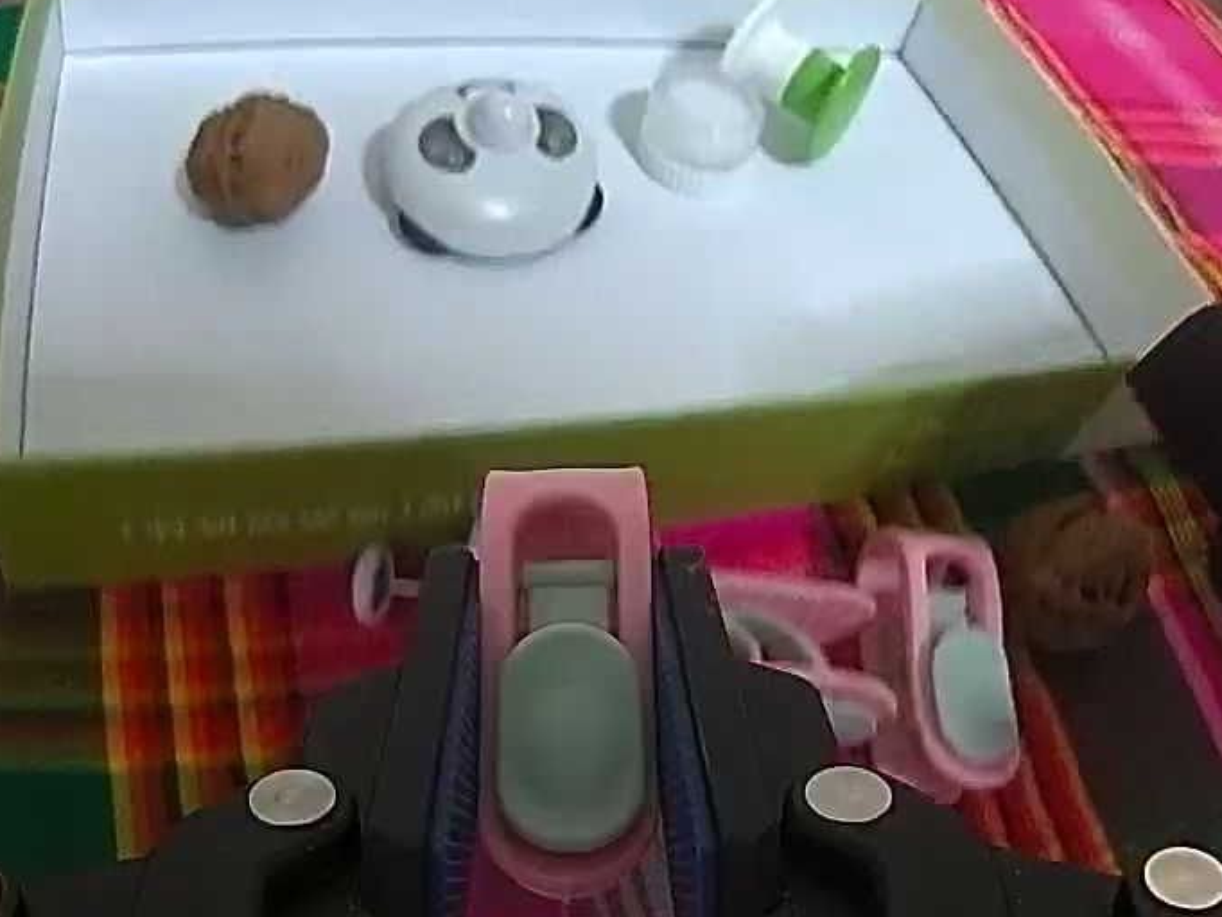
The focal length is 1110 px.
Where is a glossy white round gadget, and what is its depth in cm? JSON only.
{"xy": [492, 169], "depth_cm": 21.9}
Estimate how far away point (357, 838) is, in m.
0.08
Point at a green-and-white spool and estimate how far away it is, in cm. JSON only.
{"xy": [806, 88], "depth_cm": 25.8}
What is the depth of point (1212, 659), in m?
0.19
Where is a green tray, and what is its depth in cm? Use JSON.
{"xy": [293, 530], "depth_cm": 16.1}
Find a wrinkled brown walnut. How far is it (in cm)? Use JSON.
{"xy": [1075, 591], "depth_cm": 17.2}
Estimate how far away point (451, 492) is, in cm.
16.2
